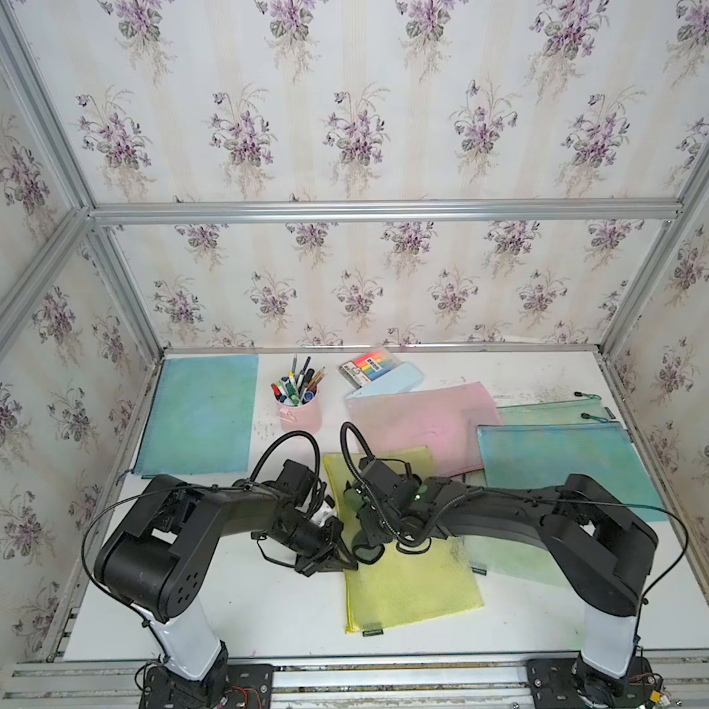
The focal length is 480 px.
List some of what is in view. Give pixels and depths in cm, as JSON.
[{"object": "aluminium mounting rail", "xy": [77, 693], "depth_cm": 75.7}, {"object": "pale green rear document bag", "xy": [578, 412], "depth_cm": 110.6}]
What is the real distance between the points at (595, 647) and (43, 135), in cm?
118.0
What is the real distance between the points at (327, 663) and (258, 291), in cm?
80.6
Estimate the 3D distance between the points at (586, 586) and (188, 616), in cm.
44.7
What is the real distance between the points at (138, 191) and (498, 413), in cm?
89.6
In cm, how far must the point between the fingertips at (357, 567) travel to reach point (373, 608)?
7.3
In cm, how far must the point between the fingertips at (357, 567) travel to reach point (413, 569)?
10.2
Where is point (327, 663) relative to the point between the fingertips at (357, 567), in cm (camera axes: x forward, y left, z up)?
-8.3, 4.7, -12.7
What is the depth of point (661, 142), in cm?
90.5
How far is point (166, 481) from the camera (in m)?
0.528
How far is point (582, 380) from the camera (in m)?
1.194
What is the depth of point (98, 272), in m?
1.031
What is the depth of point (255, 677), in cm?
75.6
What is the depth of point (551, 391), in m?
1.154
